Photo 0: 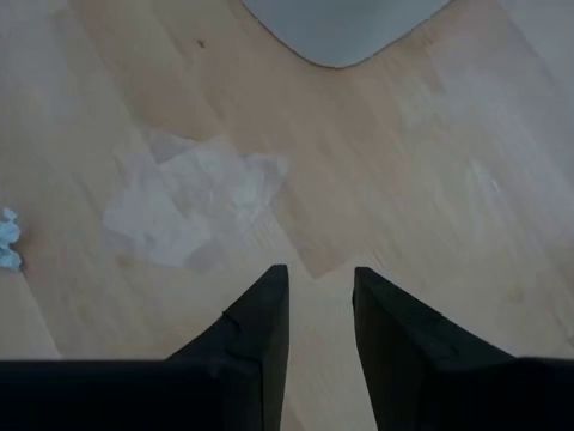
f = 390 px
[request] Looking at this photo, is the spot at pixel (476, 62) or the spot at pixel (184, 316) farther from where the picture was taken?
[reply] The spot at pixel (476, 62), by depth.
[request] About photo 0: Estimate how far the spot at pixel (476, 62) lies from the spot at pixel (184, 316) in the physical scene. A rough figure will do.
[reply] Roughly 10 in.
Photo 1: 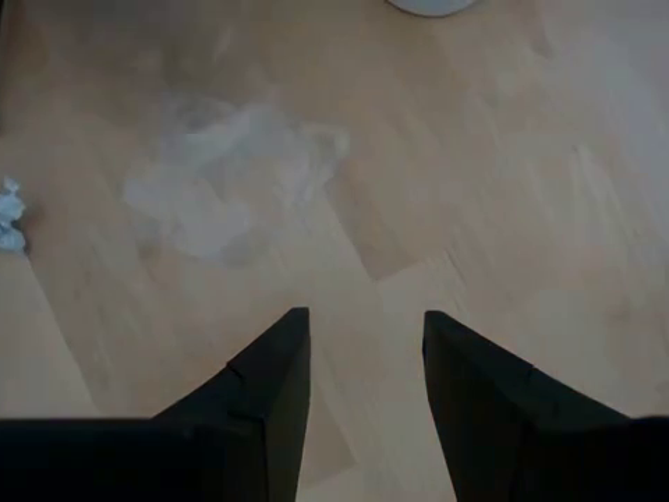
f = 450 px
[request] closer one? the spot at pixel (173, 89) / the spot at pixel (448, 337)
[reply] It's the spot at pixel (448, 337).
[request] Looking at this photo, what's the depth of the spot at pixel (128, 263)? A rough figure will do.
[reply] Its depth is about 8 in.
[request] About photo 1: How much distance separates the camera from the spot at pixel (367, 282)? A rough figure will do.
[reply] Estimated at 8 in.
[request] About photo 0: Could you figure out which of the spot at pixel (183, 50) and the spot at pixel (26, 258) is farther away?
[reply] That's the spot at pixel (183, 50).
